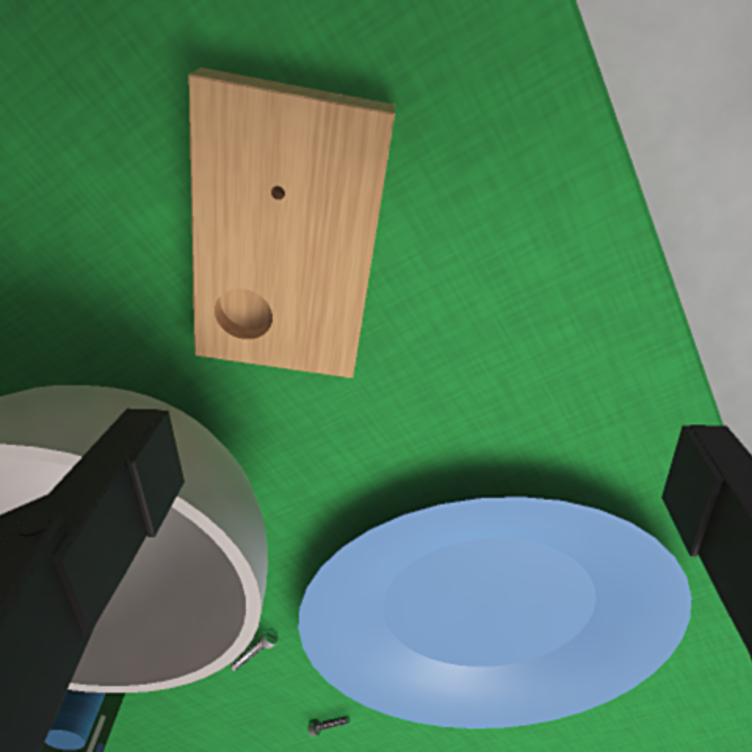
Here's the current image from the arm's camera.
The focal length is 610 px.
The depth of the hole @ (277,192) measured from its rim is 0.6 cm.
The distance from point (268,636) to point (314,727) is 10.0 cm.
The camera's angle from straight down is 35 deg.
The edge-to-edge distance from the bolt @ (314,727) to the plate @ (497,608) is 4.3 cm.
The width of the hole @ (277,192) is 0.4 cm.
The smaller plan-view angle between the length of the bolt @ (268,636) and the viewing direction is 36 deg.
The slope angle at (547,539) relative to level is 20 deg.
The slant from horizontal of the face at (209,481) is 84 deg.
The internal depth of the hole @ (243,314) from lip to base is 0.8 cm.
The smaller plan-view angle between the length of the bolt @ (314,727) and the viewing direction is 60 deg.
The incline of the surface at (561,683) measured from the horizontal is 19 deg.
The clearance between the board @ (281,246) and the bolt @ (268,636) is 18.2 cm.
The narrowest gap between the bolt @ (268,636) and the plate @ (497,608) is 2.3 cm.
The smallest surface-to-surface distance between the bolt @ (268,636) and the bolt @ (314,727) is 7.5 cm.
